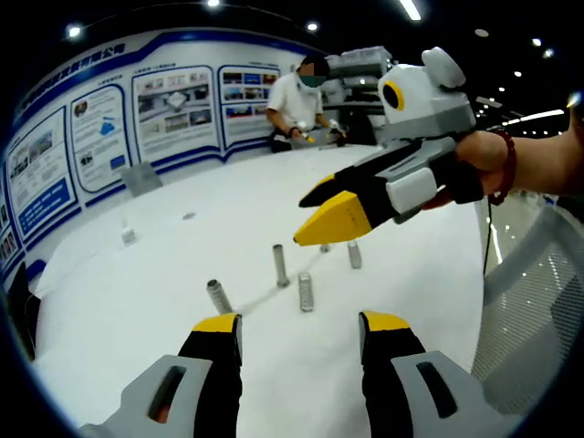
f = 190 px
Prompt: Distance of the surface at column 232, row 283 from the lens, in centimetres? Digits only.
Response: 24.1

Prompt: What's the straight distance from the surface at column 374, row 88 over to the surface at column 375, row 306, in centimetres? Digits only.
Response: 405.4

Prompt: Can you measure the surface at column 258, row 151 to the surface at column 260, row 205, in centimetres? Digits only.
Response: 225.8

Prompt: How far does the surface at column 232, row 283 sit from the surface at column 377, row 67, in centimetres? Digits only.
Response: 263.8

